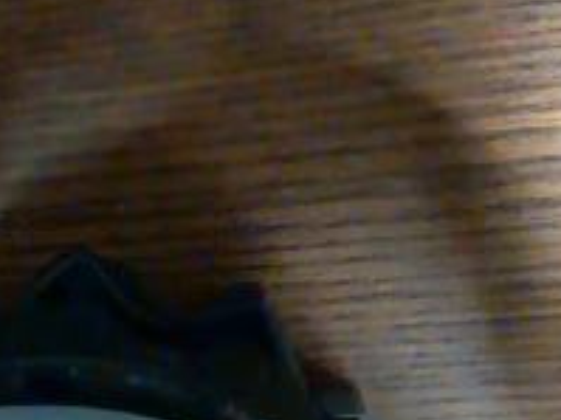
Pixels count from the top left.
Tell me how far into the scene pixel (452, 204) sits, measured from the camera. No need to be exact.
Around 3 inches.

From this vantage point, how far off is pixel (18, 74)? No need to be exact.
Around 3 inches.

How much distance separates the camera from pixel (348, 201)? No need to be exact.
Around 3 inches.

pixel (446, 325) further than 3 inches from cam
Yes.

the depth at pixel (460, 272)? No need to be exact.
Around 3 inches.

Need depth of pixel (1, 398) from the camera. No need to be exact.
Around 3 inches.

